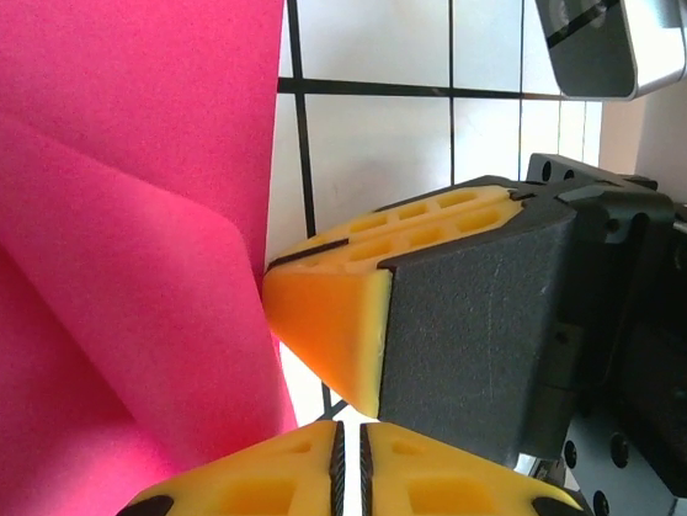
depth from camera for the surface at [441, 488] From where the picture was taken, the surface at [441, 488] is about 7.1 centimetres away.
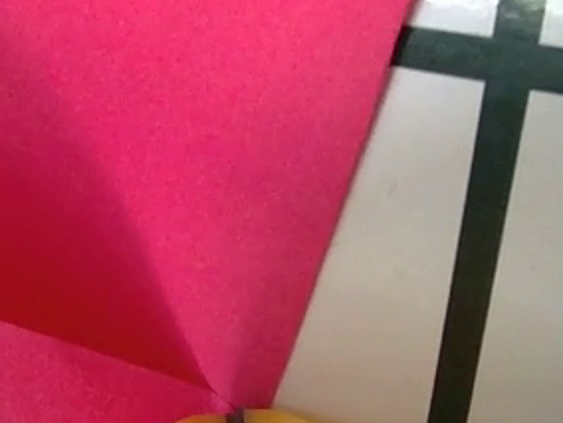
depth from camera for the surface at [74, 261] From where the picture was taken, the surface at [74, 261] is about 10.4 centimetres away.
